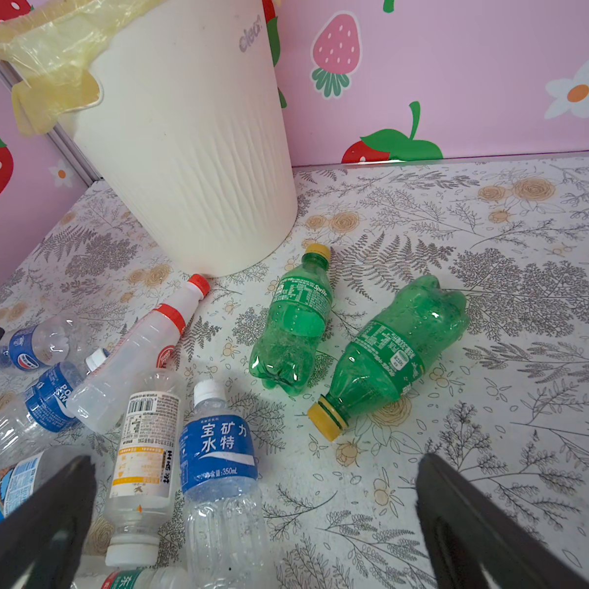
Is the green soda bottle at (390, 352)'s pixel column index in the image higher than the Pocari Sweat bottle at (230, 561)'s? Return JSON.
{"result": "yes"}

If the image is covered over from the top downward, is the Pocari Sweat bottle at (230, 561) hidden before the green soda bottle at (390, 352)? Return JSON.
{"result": "no"}

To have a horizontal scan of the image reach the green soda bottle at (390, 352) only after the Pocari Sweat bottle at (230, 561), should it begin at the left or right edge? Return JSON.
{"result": "left"}

